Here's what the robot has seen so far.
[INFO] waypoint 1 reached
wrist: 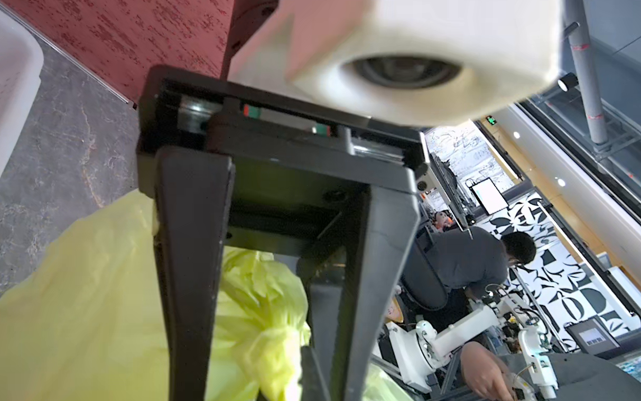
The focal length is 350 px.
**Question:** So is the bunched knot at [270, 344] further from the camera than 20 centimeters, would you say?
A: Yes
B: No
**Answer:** B

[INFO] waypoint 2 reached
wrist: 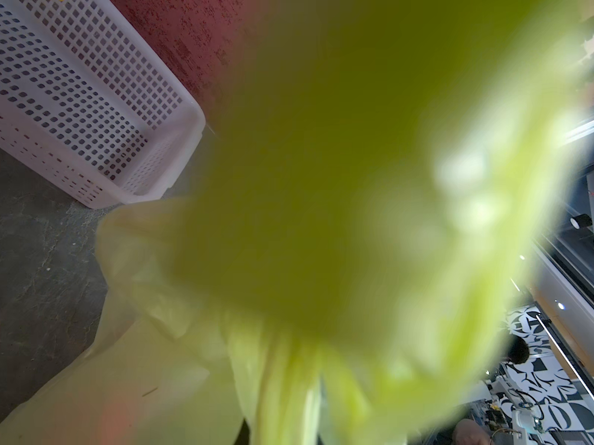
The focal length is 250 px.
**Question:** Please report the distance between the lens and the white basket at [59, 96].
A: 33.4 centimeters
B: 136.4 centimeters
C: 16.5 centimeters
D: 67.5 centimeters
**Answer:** A

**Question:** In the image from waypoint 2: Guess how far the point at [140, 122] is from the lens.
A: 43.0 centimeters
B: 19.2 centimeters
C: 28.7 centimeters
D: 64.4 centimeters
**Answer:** A

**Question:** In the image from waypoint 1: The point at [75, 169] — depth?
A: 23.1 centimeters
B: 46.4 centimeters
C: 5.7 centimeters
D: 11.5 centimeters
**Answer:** B

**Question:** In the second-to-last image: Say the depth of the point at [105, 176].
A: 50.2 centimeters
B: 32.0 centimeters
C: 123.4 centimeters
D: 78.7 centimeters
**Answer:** A

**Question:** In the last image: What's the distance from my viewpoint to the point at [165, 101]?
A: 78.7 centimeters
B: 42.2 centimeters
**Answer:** B

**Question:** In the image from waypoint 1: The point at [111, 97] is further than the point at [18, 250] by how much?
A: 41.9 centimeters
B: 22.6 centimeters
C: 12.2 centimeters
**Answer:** B

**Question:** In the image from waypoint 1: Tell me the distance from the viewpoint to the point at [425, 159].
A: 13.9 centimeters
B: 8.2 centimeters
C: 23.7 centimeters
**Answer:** A

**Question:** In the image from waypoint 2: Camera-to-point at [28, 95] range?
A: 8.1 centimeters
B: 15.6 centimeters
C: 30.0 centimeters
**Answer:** C

